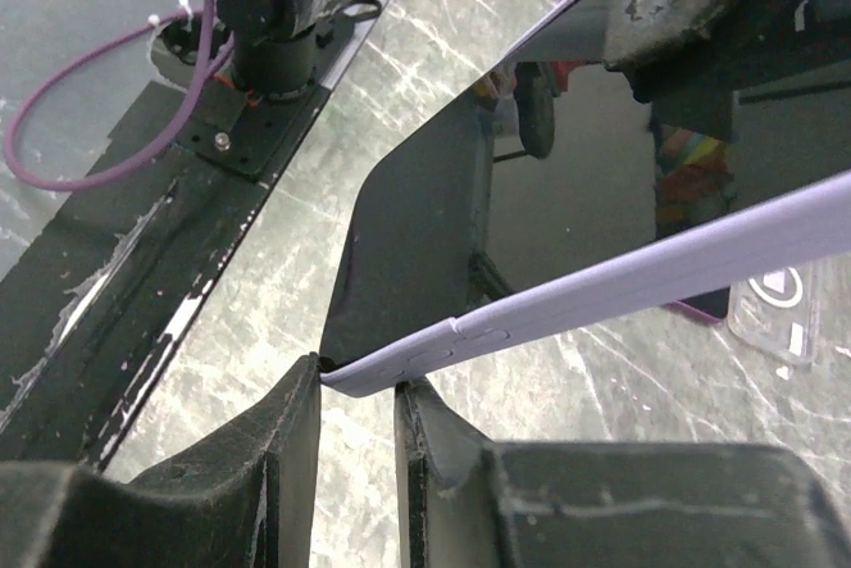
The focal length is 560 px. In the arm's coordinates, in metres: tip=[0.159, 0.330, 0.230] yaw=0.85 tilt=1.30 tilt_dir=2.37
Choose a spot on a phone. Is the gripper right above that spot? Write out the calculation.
Phone: pixel (695, 189)
Where the gripper would land: (361, 375)
Gap right in the image ~ 0.029 m
Gap up in the image ~ -0.001 m
Image right, in the arm's axes = (cos(yaw), sin(yaw)) = (cos(0.85), sin(0.85)) = (0.660, 0.751)
Image up, in the arm's axes = (-sin(yaw), cos(yaw)) = (-0.751, 0.660)
Move = gap right * image right + gap up * image up = 0.029 * (0.660, 0.751) + (-0.001) * (-0.751, 0.660) = (0.020, 0.021) m
New position = tip + move = (0.159, 0.330) + (0.020, 0.021) = (0.179, 0.351) m
Length of the move = sqrt(0.020**2 + 0.021**2) = 0.029 m
Lined up (within 0.02 m)? 0.029 >= 0.02, so no
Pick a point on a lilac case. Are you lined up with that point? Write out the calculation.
Lilac case: pixel (850, 212)
Where the gripper would land: (361, 375)
Gap right in the image ~ 0.036 m
Gap up in the image ~ -0.011 m (measured in the arm's xy plane; from this camera angle, the point appears above the landing spot)
Image right, in the arm's axes = (cos(yaw), sin(yaw)) = (cos(0.85), sin(0.85)) = (0.660, 0.751)
Image up, in the arm's axes = (-sin(yaw), cos(yaw)) = (-0.751, 0.660)
Move = gap right * image right + gap up * image up = 0.036 * (0.660, 0.751) + (-0.011) * (-0.751, 0.660) = (0.032, 0.020) m
New position = tip + move = (0.159, 0.330) + (0.032, 0.020) = (0.191, 0.350) m
Length of the move = sqrt(0.032**2 + 0.020**2) = 0.038 m
Lined up (within 0.02 m)? 0.038 >= 0.02, so no
